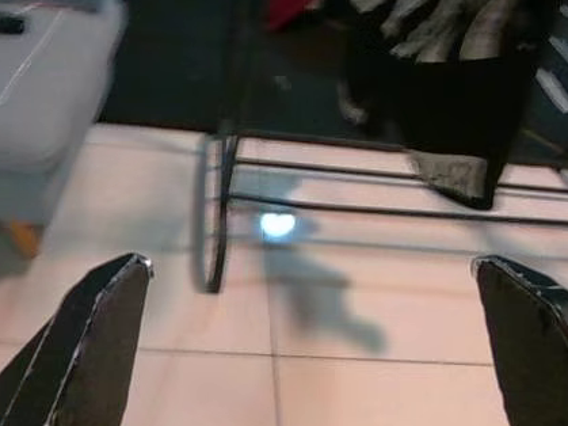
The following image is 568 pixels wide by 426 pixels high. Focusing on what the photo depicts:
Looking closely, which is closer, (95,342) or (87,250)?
(95,342)

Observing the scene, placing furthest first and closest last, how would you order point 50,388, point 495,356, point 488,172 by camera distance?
point 488,172 > point 495,356 > point 50,388

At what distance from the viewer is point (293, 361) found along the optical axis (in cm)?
99.3

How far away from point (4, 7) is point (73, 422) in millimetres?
1074

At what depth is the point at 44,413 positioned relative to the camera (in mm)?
67

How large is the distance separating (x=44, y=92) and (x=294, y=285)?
1.905 feet

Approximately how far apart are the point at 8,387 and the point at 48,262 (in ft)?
3.354

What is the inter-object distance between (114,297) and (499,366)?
7.1cm

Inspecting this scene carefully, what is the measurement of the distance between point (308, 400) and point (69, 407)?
0.927 meters

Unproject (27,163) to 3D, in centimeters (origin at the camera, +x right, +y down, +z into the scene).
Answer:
(-38.3, -7.4, 81.0)

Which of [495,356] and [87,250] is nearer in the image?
[495,356]

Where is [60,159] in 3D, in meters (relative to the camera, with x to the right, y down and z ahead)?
(-0.356, -0.085, 0.863)

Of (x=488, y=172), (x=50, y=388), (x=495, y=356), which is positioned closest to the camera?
(x=50, y=388)

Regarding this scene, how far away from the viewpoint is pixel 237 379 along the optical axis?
0.945 metres

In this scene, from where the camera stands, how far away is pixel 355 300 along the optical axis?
1120 mm

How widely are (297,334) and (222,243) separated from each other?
0.220 meters

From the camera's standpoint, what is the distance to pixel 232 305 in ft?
3.418

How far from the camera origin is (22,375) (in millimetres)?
72

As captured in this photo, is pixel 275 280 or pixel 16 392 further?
pixel 275 280

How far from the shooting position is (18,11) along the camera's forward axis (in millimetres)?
954

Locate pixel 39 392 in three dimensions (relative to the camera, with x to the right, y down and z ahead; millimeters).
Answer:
(-31, 23, 69)

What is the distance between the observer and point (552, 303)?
8.7 cm

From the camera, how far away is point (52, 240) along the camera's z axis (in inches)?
41.07
